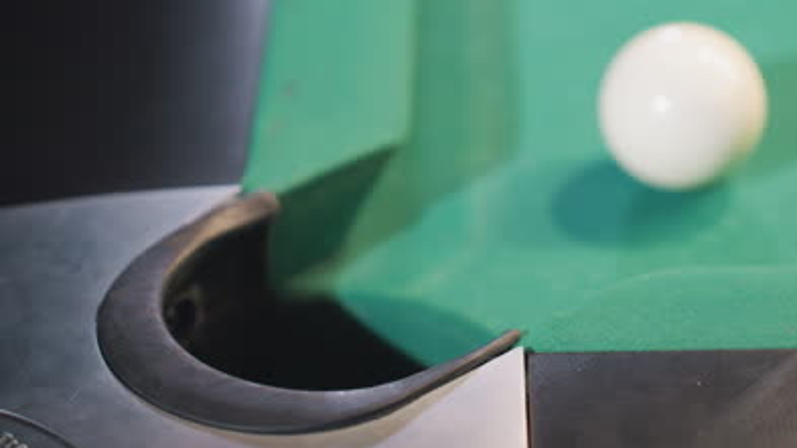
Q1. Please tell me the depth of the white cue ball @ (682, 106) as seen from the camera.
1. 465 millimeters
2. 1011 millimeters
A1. 1

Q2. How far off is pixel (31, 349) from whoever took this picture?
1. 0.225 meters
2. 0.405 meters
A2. 2

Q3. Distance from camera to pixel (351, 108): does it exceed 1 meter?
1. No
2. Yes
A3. 1

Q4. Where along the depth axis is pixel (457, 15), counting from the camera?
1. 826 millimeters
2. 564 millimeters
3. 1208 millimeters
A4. 2

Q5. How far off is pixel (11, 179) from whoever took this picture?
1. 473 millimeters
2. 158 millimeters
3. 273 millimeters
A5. 1

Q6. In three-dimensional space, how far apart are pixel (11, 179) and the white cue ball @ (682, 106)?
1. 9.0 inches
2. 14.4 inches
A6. 1

